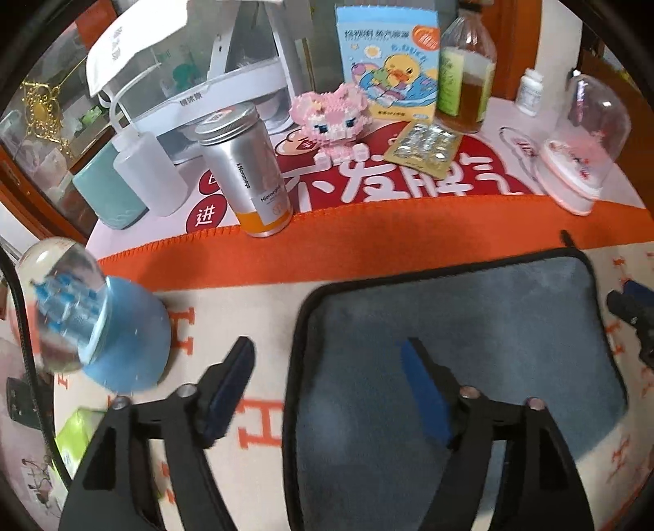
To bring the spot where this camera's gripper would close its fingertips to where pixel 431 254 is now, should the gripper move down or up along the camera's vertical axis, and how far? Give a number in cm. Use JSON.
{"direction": "up", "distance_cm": 5.3}

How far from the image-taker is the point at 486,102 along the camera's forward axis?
0.221 m

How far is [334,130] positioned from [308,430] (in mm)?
257

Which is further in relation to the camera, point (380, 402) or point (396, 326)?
point (396, 326)

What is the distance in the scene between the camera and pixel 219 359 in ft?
0.590

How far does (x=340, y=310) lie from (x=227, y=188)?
0.127 meters

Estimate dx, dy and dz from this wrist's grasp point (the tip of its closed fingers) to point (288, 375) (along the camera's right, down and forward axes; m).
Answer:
(-0.023, 0.027, 0.018)

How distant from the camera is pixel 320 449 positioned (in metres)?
0.127

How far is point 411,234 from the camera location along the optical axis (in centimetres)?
20.6

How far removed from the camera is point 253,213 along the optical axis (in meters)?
0.200

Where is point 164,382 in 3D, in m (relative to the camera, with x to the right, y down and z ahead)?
(-0.142, 0.094, 0.175)

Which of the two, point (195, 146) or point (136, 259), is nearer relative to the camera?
point (136, 259)

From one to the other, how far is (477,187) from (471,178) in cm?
1.5

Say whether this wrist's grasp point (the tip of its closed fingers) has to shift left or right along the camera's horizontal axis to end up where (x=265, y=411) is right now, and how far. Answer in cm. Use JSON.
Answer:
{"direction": "left", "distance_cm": 4.2}

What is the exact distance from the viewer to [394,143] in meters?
0.260

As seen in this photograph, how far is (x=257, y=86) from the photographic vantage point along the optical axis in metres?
0.233

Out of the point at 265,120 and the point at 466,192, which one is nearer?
the point at 466,192

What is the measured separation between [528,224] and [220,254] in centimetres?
31.3

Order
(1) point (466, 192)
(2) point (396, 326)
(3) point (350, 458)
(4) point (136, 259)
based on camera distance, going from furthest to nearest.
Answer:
(4) point (136, 259) > (1) point (466, 192) > (2) point (396, 326) > (3) point (350, 458)

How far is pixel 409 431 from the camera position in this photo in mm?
127

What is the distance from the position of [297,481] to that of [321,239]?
188 mm

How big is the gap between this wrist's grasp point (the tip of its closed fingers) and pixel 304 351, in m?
0.034

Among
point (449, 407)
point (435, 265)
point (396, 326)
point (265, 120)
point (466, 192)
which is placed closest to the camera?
point (449, 407)

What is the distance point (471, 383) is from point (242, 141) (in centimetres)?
22.3

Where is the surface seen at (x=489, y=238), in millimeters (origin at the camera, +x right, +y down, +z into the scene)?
(150, -35, 193)

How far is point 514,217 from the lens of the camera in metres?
0.199

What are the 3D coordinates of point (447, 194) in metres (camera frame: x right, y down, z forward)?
(0.123, -0.083, 0.223)
